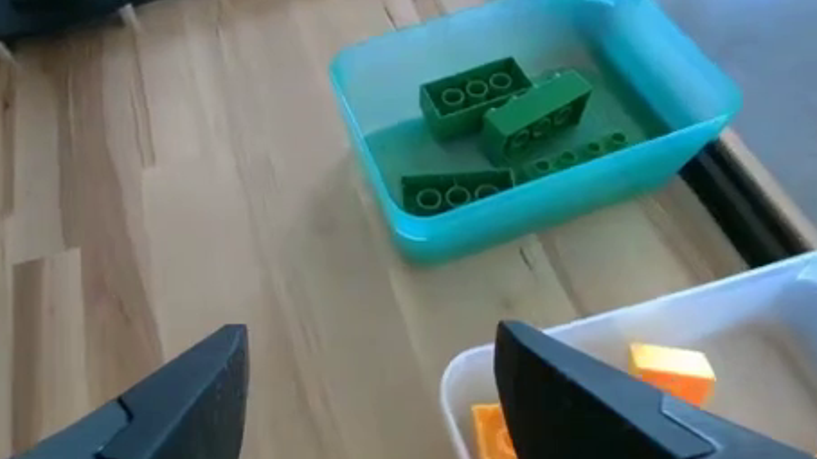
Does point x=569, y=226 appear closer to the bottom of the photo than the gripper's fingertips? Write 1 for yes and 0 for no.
0

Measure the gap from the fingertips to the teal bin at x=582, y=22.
14.0 in

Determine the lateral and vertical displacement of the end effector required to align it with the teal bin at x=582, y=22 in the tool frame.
right 6.2 in, then up 2.4 in

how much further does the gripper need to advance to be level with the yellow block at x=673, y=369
5.0 in

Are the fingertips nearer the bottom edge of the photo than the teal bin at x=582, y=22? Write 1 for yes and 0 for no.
1

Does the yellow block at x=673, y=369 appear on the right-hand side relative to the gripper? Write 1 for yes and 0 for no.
1

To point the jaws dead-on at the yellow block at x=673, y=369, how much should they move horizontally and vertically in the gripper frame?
right 5.7 in, then down 3.4 in

